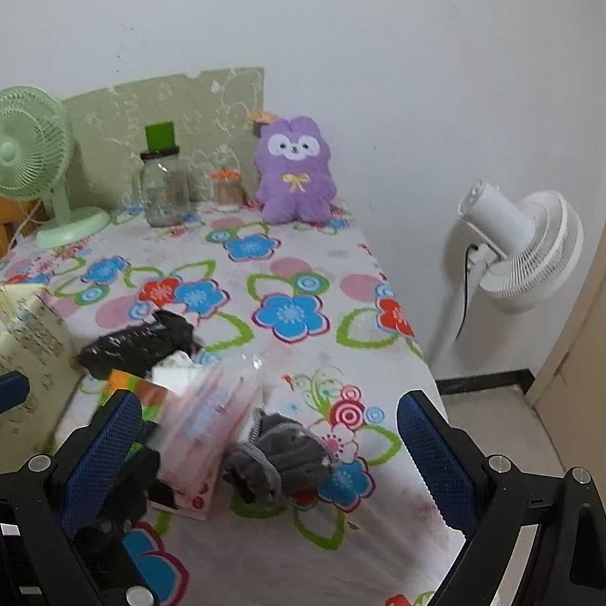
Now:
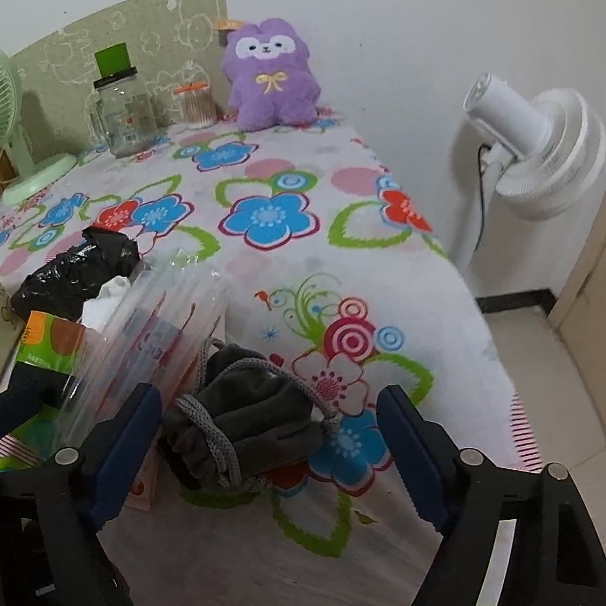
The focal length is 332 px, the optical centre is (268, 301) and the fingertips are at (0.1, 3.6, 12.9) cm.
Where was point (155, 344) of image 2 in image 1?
[217, 402]
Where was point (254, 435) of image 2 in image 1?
[291, 469]
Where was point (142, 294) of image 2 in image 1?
[210, 371]
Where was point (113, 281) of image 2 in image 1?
[178, 355]
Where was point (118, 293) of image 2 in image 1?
[183, 365]
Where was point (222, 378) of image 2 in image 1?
[271, 433]
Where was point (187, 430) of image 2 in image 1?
[251, 464]
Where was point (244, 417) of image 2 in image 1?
[285, 458]
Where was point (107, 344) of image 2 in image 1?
[185, 403]
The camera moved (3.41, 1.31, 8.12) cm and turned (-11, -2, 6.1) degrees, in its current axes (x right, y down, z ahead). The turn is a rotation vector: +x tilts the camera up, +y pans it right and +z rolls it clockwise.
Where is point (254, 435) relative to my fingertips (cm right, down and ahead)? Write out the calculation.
Same point in image 1: (291, 469)
Lens distortion: too large to triangulate
Depth by eye ≈ 11.5 cm
Right of the camera ≈ -0.5 cm
Down from the camera ≈ 4.9 cm
Offset = (right, down, depth) - fingertips = (-0.5, 4.9, 11.5) - (0.1, 3.6, 12.9) = (-0.6, 1.3, -1.4) cm
Would the fingertips close on that exact spot? yes
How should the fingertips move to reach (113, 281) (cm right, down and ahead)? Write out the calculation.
Same point in image 1: (178, 355)
Lens distortion: too large to triangulate
Depth by eye ≈ 19.1 cm
Right of the camera ≈ -9.6 cm
Down from the camera ≈ -1.2 cm
Offset = (right, down, depth) - fingertips = (-9.6, -1.2, 19.1) - (0.1, 3.6, 12.9) = (-9.7, -4.8, 6.2) cm
Would the fingertips close on that exact spot? no
